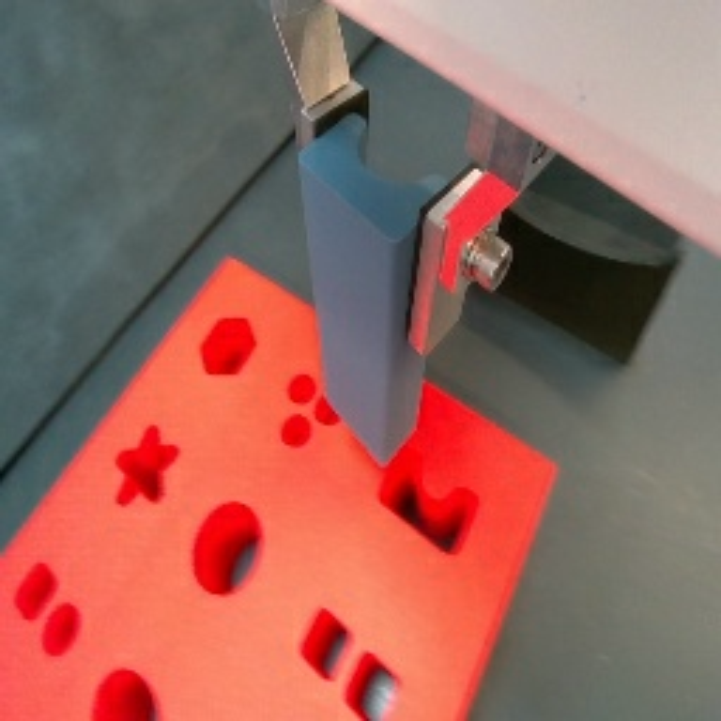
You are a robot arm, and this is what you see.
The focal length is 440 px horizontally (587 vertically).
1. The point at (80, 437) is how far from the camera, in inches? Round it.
13
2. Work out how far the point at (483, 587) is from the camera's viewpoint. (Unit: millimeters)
196
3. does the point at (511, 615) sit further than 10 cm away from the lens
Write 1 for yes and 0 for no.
1
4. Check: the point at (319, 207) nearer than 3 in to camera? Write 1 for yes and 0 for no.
0
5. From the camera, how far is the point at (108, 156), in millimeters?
352
